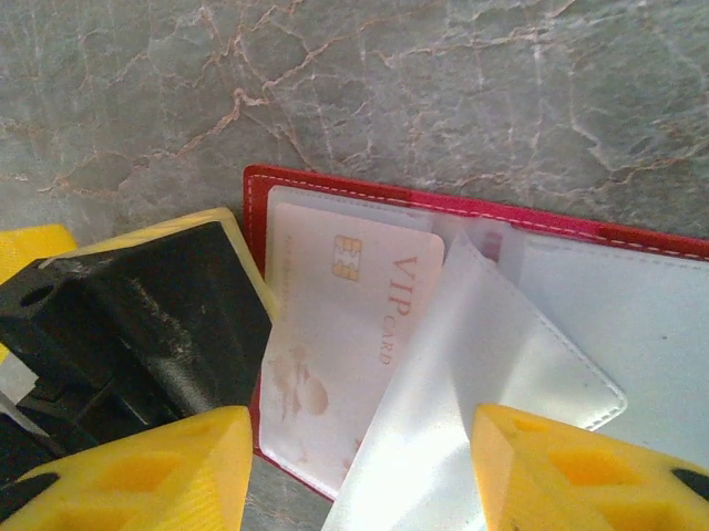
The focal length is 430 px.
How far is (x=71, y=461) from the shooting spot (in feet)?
0.224

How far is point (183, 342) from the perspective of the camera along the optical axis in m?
0.095

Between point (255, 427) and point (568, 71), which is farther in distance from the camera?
point (255, 427)

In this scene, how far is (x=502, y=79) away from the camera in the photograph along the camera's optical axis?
3.70 inches

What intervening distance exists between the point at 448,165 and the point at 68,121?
0.578 ft

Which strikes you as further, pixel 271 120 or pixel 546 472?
pixel 271 120

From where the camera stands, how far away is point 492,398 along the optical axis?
103mm

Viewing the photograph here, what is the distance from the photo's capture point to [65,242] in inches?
7.40

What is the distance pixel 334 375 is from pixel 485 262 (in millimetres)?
59

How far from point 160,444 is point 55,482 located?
0.049ft

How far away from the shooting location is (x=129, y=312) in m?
0.085

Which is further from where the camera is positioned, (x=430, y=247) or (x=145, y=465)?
(x=430, y=247)

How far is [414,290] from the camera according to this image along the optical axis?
0.362 feet

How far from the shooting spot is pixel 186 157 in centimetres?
15.3

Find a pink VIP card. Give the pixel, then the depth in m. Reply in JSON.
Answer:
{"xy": [334, 333], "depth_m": 0.128}

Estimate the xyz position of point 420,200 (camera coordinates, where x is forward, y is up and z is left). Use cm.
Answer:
(11.0, 1.5, -1.6)

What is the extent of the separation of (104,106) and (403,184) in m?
0.136

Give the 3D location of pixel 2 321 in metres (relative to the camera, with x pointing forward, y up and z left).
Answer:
(0.077, -0.011, 0.064)
